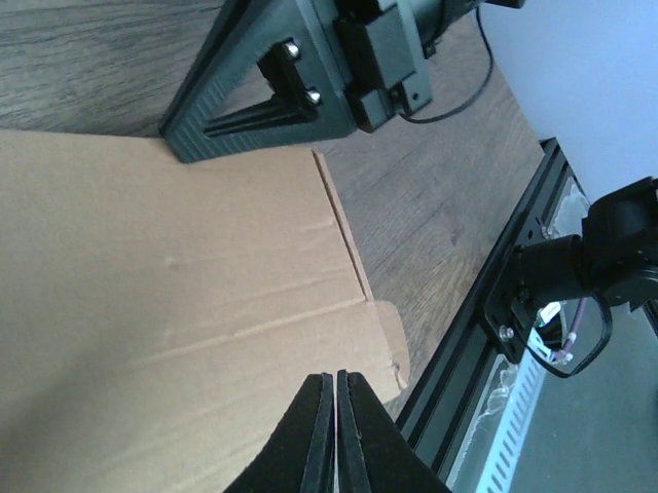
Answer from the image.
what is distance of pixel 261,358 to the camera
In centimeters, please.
17.3 cm

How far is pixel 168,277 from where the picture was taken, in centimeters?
15.8 cm

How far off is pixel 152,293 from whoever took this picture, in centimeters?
15.2 cm

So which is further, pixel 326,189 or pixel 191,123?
pixel 326,189

